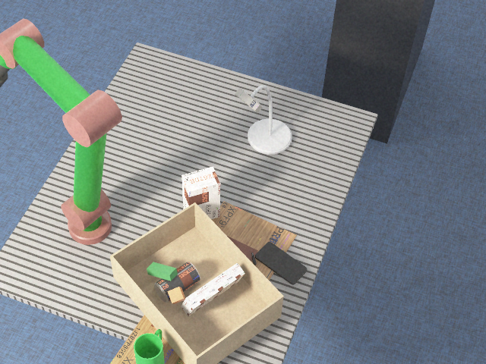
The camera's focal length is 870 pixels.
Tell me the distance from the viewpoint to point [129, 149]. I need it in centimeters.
282 cm.

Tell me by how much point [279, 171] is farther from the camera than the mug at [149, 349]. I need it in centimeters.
41 cm.

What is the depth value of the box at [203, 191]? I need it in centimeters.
253 cm.

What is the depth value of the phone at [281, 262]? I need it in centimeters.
257 cm.

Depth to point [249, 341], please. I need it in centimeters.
242 cm.

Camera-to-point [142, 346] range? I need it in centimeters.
234 cm.

